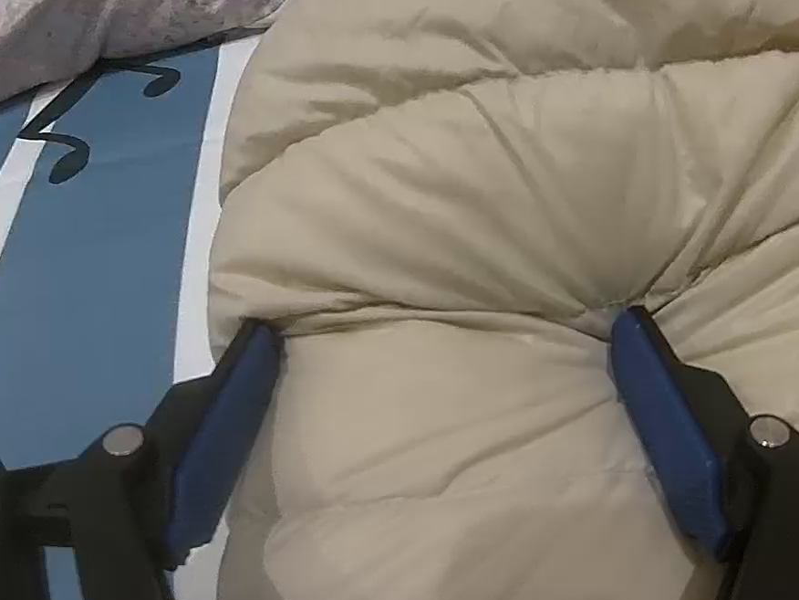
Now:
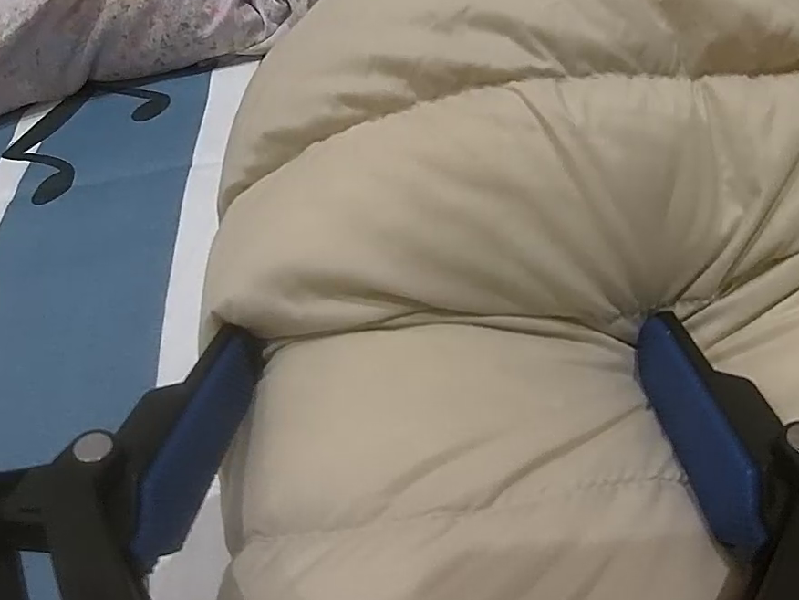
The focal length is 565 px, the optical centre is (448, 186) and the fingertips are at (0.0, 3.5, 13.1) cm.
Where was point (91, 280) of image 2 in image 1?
[110, 257]
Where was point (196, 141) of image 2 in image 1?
[206, 116]
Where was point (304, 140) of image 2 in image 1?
[283, 142]
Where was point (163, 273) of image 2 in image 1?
[178, 248]
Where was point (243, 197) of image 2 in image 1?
[235, 194]
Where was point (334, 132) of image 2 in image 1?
[309, 135]
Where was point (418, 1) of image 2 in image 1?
[376, 7]
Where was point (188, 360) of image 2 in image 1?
[201, 342]
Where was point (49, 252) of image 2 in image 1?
[68, 231]
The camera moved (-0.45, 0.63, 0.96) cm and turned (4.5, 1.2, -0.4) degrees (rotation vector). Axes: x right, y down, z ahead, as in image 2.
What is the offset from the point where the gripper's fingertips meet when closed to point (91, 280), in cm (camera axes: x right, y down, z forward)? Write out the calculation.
Same point in image 1: (110, 257)
Lens distortion: too large to triangulate
Depth ≈ 18.5 cm
Right of the camera ≈ -13.9 cm
Down from the camera ≈ 3.7 cm
Offset = (right, down, depth) − fingertips = (-13.9, 3.7, 18.5) − (0.0, 3.5, 13.1) = (-13.9, 0.2, 5.4) cm
Between the fingers? no
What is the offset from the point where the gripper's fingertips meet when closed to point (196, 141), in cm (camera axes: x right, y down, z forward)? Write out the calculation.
Same point in image 1: (206, 116)
Lens distortion: too large to triangulate
Depth ≈ 25.1 cm
Right of the camera ≈ -12.1 cm
Down from the camera ≈ -2.2 cm
Offset = (right, down, depth) − fingertips = (-12.1, -2.2, 25.1) − (0.0, 3.5, 13.1) = (-12.1, -5.7, 12.0) cm
Between the fingers? no
